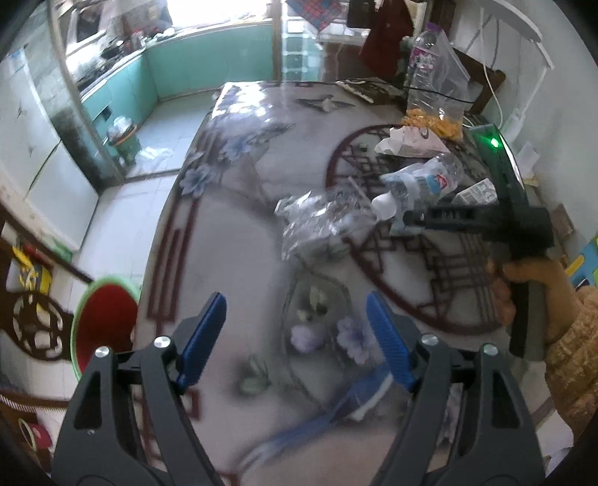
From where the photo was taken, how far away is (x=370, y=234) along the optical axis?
0.28 metres

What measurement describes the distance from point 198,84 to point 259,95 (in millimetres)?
2243

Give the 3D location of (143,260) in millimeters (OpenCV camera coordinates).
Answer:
(-839, 139, 1042)

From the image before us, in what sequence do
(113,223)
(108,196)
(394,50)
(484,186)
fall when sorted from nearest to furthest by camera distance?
(484,186) → (394,50) → (113,223) → (108,196)

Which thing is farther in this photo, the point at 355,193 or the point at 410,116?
the point at 410,116

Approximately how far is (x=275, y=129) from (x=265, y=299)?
11.98 inches

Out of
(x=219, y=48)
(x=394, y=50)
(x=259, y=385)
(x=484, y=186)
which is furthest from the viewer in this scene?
(x=219, y=48)

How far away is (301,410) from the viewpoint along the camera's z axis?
17.4cm

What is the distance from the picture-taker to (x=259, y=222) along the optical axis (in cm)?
28.4

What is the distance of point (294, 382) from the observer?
0.623ft

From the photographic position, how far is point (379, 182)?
12.82 inches

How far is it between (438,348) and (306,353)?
165 millimetres

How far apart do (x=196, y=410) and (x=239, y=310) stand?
0.12 m

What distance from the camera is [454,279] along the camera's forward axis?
0.25 metres

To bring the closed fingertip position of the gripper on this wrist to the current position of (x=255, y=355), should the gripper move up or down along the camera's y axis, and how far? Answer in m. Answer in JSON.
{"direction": "down", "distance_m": 0.085}

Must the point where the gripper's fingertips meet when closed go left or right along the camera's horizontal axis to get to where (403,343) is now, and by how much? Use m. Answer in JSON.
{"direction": "right", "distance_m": 0.041}

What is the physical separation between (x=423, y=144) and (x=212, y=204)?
349 millimetres

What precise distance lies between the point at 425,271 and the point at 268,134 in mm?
333

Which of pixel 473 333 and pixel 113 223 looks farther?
pixel 113 223

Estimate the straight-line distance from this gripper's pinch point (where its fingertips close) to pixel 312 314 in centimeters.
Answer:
10.9

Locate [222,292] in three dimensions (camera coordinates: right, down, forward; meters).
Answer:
(-0.082, 0.064, 0.236)

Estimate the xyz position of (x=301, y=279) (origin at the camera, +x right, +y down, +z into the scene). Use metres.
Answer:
(0.004, 0.048, 0.247)

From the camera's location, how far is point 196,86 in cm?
199.7

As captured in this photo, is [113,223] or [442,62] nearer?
[442,62]

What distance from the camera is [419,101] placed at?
1.260 feet

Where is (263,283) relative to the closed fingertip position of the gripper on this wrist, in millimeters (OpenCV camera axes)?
(-37, 18, 113)

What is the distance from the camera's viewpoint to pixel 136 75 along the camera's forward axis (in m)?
1.42
